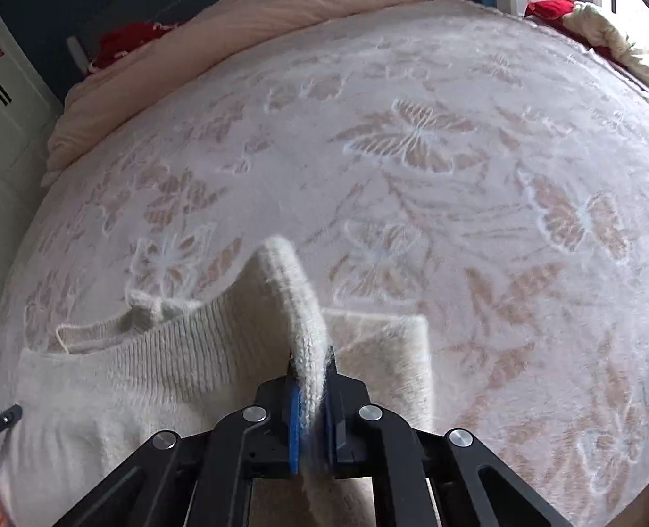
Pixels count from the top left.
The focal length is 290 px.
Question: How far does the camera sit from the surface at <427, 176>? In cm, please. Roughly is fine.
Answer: 22 centimetres.

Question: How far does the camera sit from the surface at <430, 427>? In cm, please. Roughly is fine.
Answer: 12 centimetres.

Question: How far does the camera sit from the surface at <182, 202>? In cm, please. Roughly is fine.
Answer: 29 centimetres.

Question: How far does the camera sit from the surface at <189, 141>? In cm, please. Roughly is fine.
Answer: 38 centimetres.

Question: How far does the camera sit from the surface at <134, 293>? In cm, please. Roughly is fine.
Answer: 24 centimetres.

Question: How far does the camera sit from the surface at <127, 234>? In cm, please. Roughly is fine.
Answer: 30 centimetres.

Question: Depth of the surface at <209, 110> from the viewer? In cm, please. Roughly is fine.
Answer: 43 centimetres.

